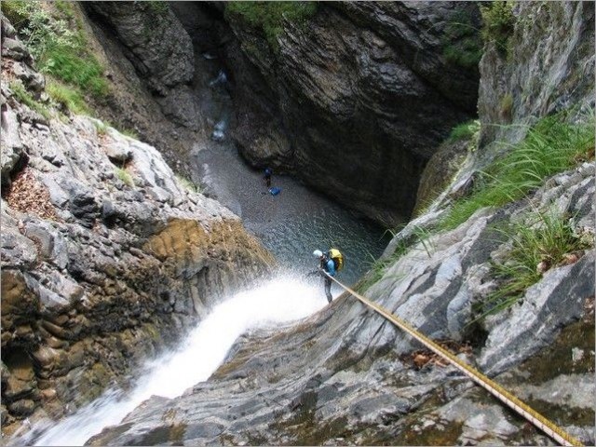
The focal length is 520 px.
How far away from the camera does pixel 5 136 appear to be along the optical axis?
7.96 m

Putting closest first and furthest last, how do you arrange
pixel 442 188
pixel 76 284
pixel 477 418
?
pixel 477 418 < pixel 76 284 < pixel 442 188

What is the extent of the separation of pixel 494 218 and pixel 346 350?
176 cm

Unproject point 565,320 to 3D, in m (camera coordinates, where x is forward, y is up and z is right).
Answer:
(3.09, -0.58, 1.59)

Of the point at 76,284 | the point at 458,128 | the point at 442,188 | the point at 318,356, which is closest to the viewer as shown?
the point at 318,356

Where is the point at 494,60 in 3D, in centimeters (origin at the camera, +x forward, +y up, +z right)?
(931, 291, 352)

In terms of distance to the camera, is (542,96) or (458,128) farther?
(458,128)

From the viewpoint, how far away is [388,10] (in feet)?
58.2

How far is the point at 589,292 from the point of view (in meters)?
3.08

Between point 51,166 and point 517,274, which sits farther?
point 51,166

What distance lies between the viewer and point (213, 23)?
85.5ft

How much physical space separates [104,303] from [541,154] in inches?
266

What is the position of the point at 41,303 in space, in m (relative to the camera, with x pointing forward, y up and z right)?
(6.98, -1.07, -3.44)

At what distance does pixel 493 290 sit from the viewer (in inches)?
143

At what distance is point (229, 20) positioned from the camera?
22.9m

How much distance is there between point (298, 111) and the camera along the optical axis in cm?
2219

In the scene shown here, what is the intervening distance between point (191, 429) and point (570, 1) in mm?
6334

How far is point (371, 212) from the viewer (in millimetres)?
23359

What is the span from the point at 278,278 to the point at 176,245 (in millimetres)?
5605

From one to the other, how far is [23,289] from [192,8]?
22459 mm

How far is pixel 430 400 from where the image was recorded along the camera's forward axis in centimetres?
338

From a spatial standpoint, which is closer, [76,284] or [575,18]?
[575,18]

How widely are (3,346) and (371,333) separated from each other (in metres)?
4.63
